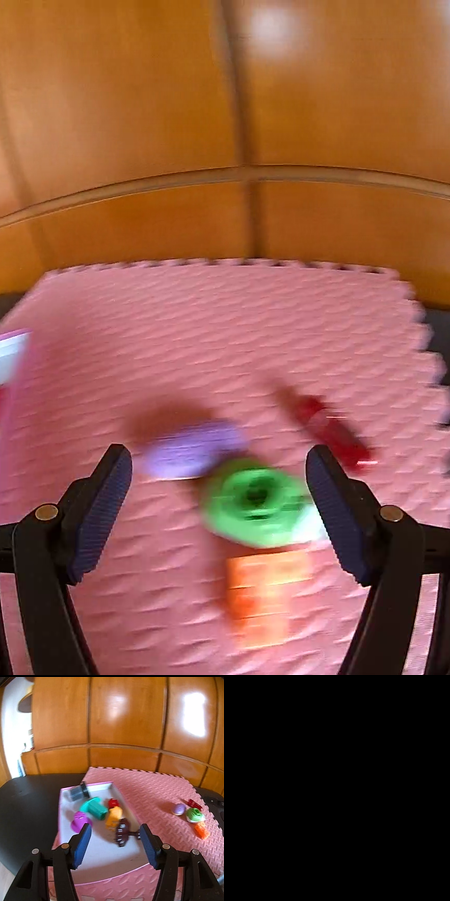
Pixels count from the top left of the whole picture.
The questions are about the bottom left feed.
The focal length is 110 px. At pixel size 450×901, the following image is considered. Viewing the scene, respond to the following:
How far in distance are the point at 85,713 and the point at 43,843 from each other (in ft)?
1.824

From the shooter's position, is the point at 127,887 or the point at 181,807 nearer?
the point at 127,887

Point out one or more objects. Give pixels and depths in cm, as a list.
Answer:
- small red block (113, 803): 30.7 cm
- white tray (98, 856): 18.8 cm
- dark ribbed cylinder (79, 791): 30.7 cm

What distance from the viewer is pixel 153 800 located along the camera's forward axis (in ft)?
1.184

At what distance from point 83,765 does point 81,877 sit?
53.4 centimetres

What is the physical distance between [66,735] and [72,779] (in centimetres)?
24.4

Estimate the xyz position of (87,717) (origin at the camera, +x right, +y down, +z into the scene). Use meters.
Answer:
(-0.122, -0.352, 0.427)

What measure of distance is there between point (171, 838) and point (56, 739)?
2.230ft

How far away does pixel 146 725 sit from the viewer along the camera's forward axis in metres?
0.433

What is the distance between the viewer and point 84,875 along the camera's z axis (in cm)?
14.9

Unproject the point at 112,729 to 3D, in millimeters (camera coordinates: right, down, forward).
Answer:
(1, -290, 460)

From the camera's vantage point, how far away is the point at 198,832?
0.233 m

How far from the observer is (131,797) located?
368 mm

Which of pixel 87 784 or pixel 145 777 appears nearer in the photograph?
pixel 87 784

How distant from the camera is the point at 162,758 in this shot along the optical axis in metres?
0.517

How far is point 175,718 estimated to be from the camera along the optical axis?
382 mm

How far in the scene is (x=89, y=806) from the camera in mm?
272

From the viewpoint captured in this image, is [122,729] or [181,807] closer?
[181,807]
